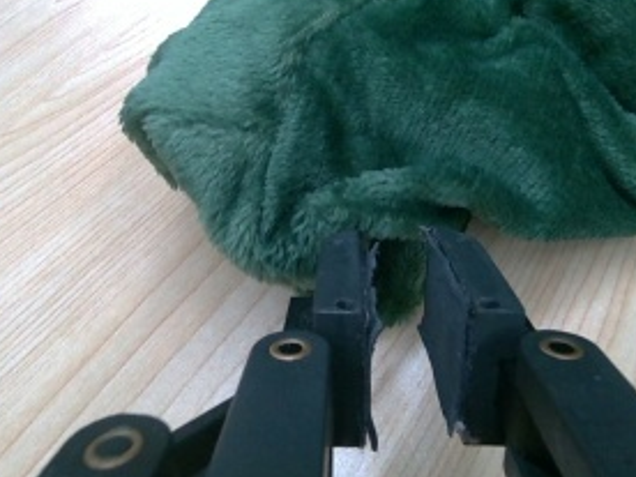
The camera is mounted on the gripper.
**Quick sanity check: the surface at (160,339) more than 3 in out from the camera? Write 1 for yes and 0 for no.**
1

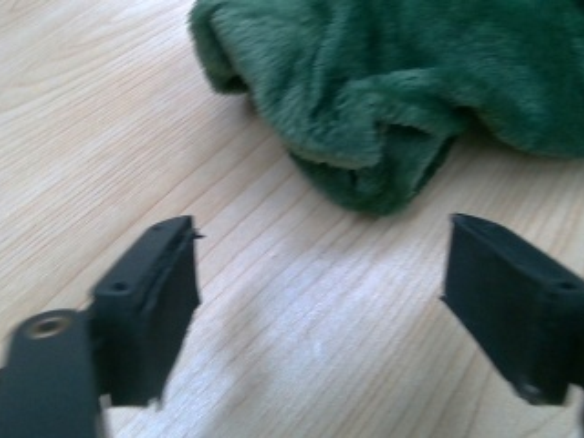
**Quick sanity check: the surface at (39,104) more than 9 in out from the camera? Write 1 for yes and 0 for no.**
0

